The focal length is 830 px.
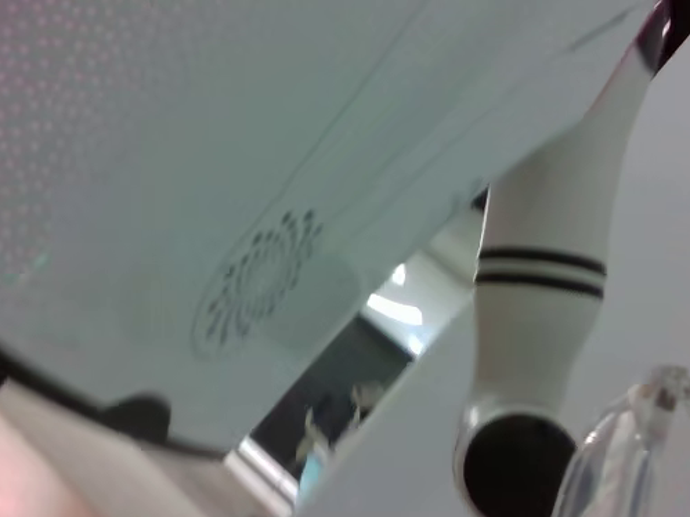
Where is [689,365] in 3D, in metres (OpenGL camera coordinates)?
(0.302, -0.094, -0.748)

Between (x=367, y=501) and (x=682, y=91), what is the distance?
0.50 m

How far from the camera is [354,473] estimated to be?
79.7cm

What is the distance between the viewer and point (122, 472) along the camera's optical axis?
176.84 inches

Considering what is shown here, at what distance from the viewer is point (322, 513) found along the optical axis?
790mm

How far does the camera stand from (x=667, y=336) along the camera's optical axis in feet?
2.49

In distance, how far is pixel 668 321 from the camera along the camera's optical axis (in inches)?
30.06

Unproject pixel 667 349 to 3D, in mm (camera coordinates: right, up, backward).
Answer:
(286, -80, -756)

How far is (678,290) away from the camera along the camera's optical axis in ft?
2.53

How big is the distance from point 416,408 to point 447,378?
4.1 centimetres

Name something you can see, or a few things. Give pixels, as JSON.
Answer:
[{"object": "glasses", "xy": [642, 473]}]

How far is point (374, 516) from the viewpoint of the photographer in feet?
2.55

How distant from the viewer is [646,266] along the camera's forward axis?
78.6 centimetres
